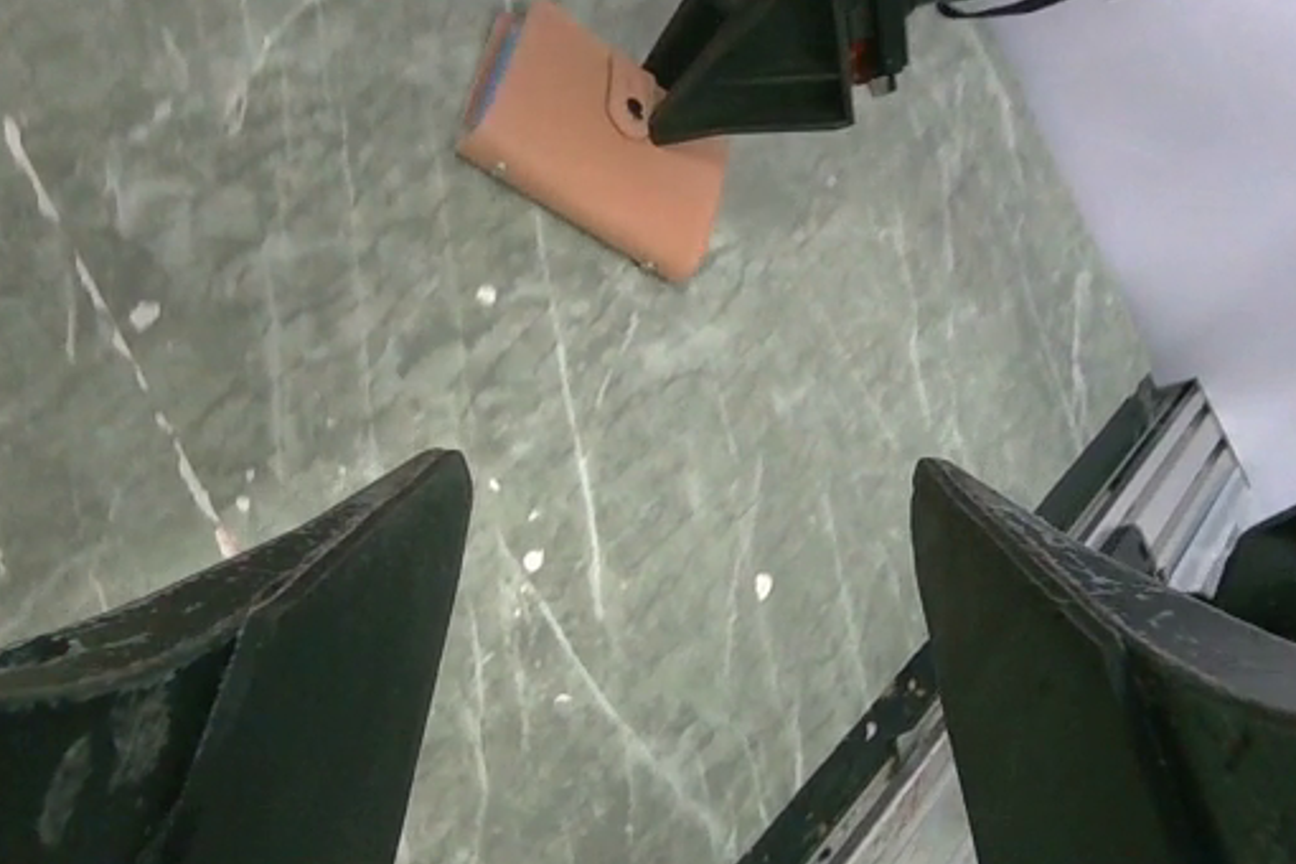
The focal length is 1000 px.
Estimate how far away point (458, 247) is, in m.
0.355
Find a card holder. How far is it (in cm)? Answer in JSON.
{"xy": [560, 108], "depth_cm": 38.0}
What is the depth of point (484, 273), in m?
0.359
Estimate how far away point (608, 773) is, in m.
0.334
